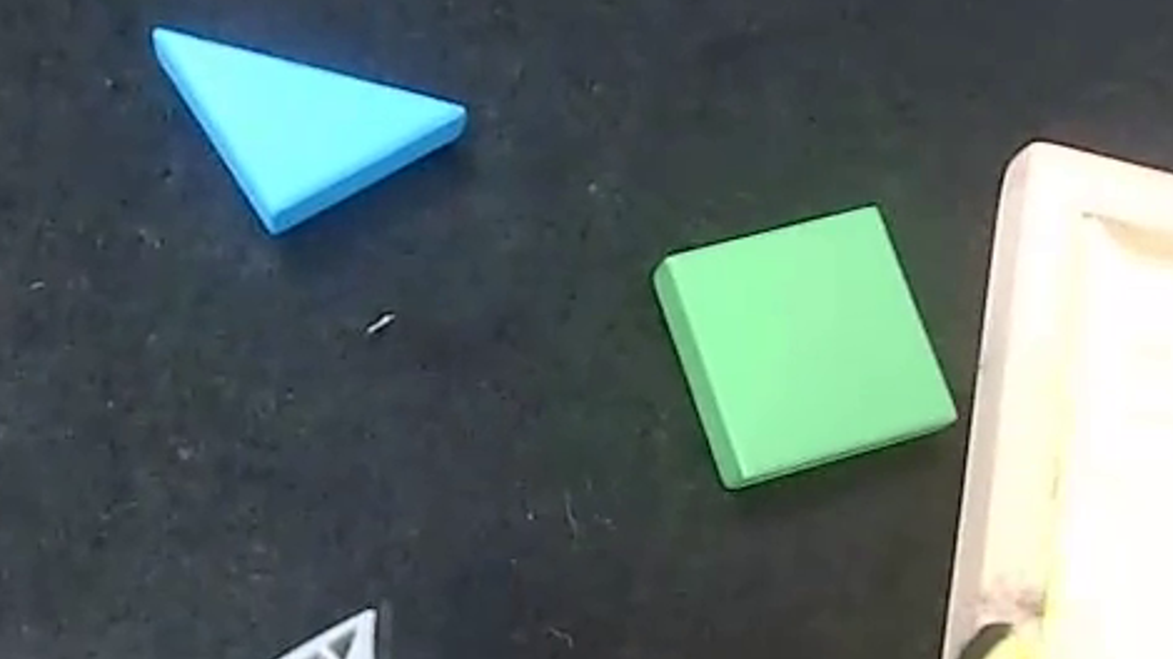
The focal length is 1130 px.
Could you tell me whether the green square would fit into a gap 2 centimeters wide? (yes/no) no
